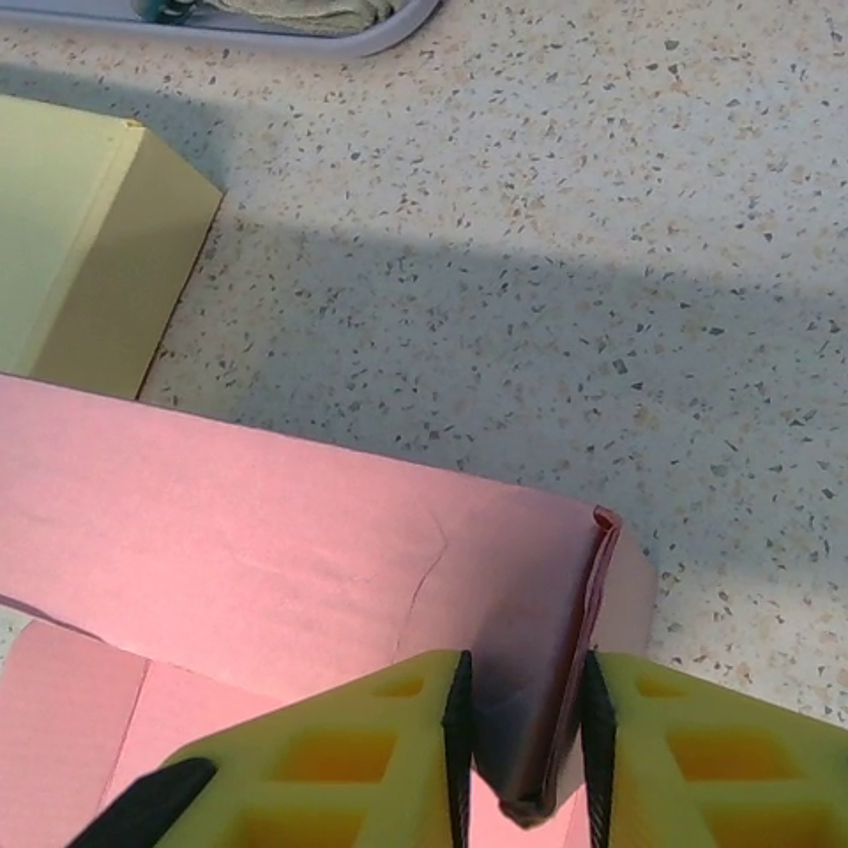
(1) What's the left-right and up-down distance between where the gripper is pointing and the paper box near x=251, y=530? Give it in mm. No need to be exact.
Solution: left 43, then up 11
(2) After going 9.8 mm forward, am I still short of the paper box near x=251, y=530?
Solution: yes
